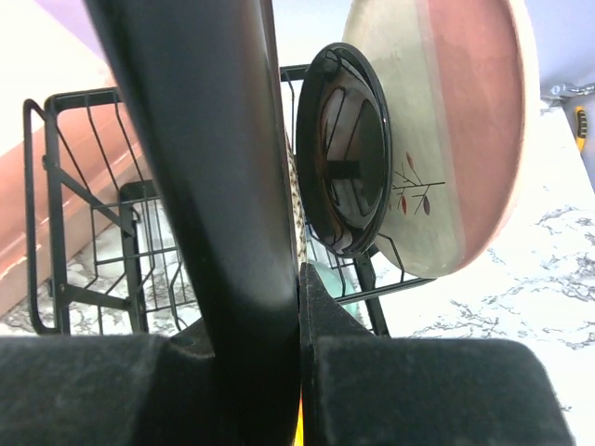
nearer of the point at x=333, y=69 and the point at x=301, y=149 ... point at x=333, y=69
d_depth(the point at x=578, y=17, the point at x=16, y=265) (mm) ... 142
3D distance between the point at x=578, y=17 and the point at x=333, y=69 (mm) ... 492
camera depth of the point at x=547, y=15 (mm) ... 508
